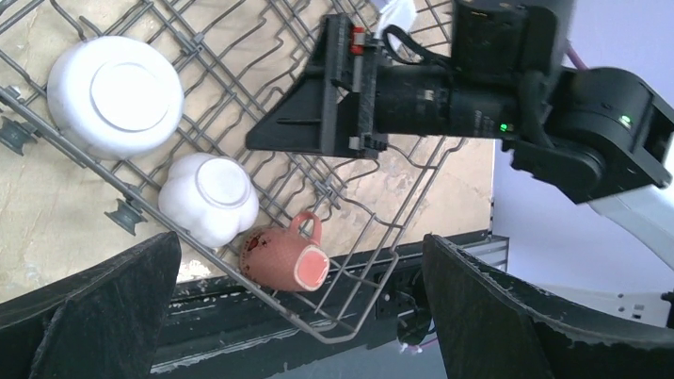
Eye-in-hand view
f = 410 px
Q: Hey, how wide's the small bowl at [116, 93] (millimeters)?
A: 105
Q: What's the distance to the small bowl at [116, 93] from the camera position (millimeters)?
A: 322
